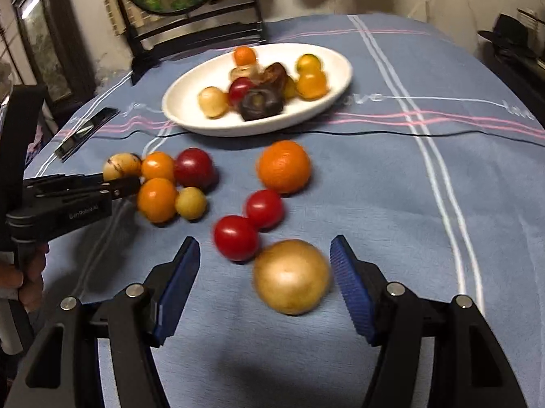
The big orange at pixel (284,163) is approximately 4.1 centimetres in width.
